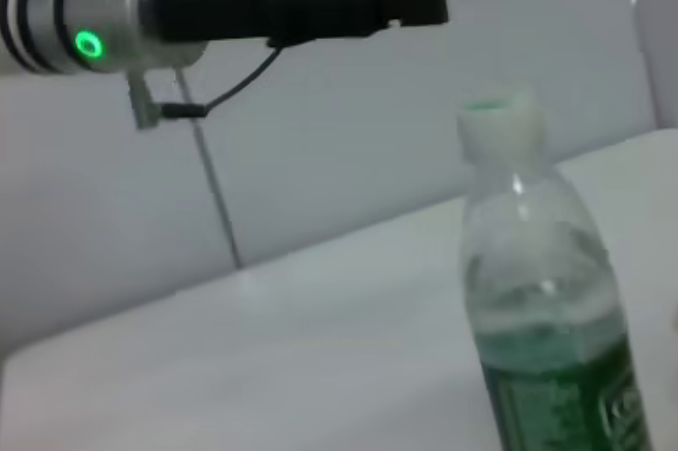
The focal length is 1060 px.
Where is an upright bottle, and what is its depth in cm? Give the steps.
Location: (554, 371)
Opposite edges: (476, 346), (622, 309)
Apparent span = sqrt((622 - 476)^2 + (346 - 309)^2) = 151 px
True span ≈ 5.7 cm
Depth = focal length * true span / apparent span = 1060 * 5.7 / 151 = 40.0 cm
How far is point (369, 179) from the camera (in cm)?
90.3
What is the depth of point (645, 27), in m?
0.95
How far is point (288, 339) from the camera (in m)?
0.70
